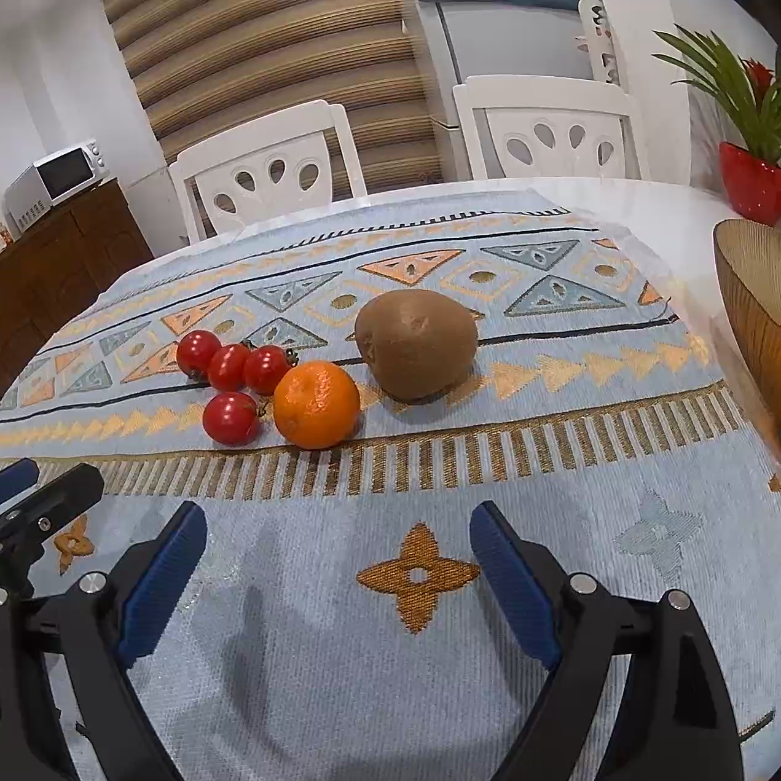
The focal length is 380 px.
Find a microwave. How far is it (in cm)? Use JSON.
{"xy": [70, 170], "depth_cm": 113.1}
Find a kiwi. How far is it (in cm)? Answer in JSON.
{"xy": [415, 337], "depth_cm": 15.9}
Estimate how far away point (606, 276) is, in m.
0.208
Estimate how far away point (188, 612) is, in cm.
13.9
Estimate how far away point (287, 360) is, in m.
0.217
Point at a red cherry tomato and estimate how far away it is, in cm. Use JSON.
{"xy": [231, 423], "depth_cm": 18.9}
